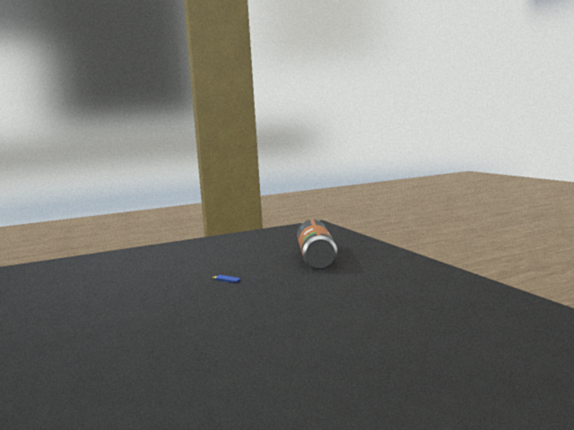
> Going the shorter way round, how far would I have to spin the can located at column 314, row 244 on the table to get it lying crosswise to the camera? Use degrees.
~88 deg
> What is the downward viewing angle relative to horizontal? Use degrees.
~11 deg
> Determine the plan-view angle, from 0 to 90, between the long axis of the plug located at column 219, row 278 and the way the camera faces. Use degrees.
~57 deg
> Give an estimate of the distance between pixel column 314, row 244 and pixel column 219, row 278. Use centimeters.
~14.9cm
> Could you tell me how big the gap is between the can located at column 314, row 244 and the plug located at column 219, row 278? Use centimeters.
~10.1cm
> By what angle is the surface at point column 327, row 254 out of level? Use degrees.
~90 deg
